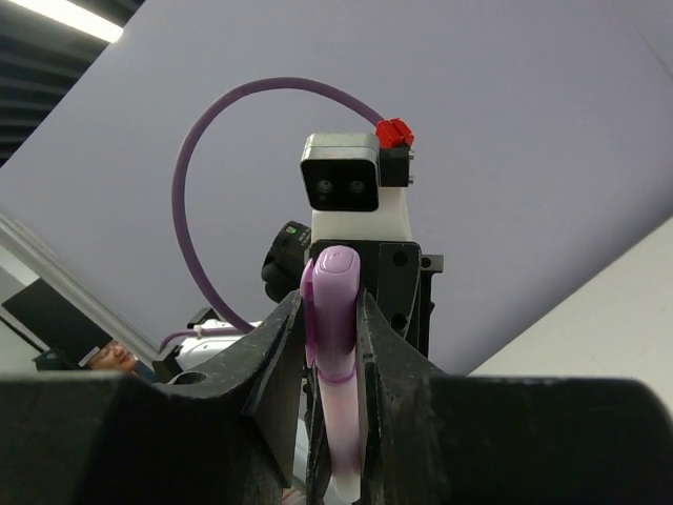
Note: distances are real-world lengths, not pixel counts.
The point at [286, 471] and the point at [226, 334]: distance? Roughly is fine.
Approx. 41 cm

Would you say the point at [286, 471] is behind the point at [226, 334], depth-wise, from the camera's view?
No

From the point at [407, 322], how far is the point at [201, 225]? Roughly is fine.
Approx. 61 cm

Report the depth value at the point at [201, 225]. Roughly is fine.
Approx. 74 cm

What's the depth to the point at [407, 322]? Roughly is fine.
Approx. 20 cm

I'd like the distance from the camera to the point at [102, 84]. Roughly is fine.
Approx. 68 cm

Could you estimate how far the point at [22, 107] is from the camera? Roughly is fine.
Approx. 228 cm

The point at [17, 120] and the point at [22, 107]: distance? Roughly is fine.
Approx. 11 cm

